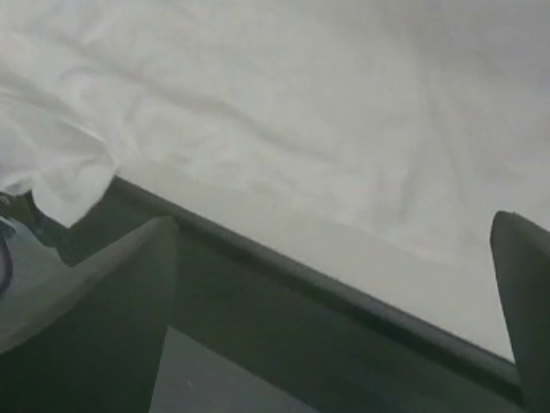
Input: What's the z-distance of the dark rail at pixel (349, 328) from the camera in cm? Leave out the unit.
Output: 37.2
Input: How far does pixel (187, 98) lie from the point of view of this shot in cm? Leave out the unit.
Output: 31.2
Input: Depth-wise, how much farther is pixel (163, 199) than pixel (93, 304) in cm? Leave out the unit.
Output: 30.2
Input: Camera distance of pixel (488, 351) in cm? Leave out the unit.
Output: 30.9
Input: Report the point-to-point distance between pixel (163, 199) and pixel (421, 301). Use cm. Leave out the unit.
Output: 17.5
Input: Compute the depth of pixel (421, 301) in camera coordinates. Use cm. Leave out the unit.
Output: 31.4
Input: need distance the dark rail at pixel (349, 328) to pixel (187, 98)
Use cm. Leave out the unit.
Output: 16.4
